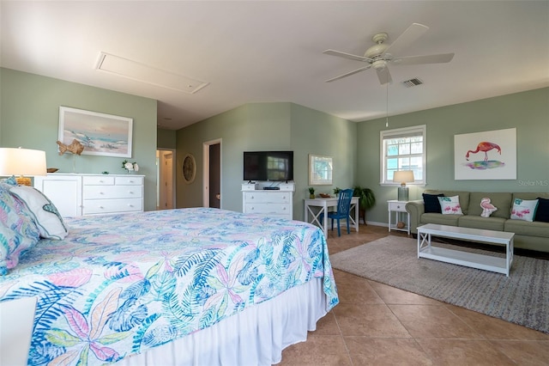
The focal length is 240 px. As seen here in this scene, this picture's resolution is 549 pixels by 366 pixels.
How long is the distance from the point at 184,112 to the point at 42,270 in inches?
196

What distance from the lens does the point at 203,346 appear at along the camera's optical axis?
1145 mm

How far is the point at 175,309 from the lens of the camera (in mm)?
1039

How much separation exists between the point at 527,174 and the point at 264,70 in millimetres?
4745

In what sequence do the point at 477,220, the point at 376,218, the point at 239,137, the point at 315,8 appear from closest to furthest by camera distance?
the point at 315,8 → the point at 477,220 → the point at 239,137 → the point at 376,218

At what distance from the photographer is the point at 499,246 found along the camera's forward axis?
152 inches

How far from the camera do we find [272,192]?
4.43m

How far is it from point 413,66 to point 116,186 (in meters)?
4.55

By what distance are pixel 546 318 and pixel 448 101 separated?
13.3 ft

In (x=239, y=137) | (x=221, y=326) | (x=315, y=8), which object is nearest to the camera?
(x=221, y=326)

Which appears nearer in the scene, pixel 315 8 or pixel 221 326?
pixel 221 326

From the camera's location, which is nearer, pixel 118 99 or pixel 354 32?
pixel 354 32

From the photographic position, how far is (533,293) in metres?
2.27

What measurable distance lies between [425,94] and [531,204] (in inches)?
92.8

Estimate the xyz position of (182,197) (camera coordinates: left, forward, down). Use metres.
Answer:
(2.63, 6.78, 0.40)

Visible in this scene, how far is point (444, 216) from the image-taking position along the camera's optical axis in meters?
4.11

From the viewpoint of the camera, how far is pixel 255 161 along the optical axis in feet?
15.3

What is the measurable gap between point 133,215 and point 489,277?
3864mm

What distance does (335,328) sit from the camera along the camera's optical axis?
5.86 feet

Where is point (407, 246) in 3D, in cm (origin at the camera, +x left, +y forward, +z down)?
(-223, 399, 106)

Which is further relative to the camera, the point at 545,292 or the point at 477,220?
the point at 477,220

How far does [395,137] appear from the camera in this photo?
566 cm

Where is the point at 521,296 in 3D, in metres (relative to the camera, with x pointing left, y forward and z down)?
(-2.31, 2.21, 1.06)
